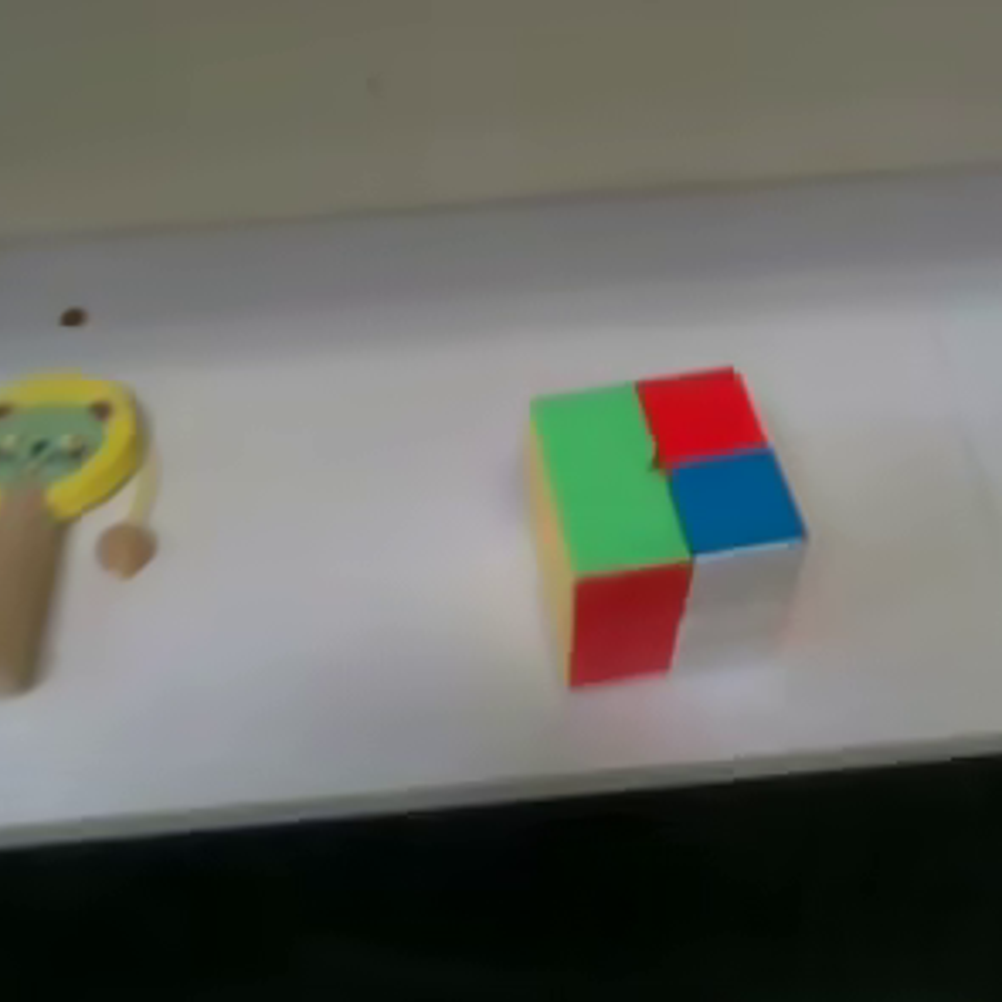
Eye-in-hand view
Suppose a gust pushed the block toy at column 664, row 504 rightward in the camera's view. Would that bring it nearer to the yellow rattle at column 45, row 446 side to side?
No.
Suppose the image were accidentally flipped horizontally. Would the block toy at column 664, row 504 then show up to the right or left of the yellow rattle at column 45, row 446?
Left.
